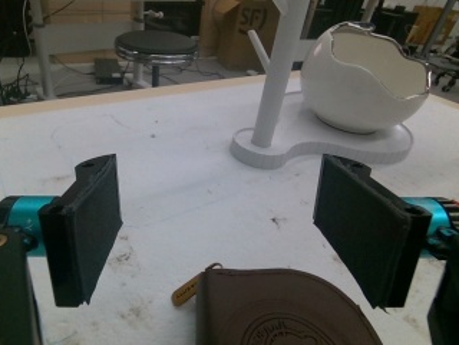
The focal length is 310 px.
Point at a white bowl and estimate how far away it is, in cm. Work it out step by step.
Position in the image: (365, 84)
Edge pixels: (311, 49), (411, 116)
Apparent span = √((411 - 311)² + (116 - 49)²) = 120 px
Real span ≈ 12.6 cm
Depth = focal length · real span / apparent span = 310 · 12.6 / 120 = 32.5 cm
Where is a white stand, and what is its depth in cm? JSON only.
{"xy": [263, 147], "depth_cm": 30.8}
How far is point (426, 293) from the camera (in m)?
0.198
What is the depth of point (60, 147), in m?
0.291
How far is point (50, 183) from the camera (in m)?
0.248
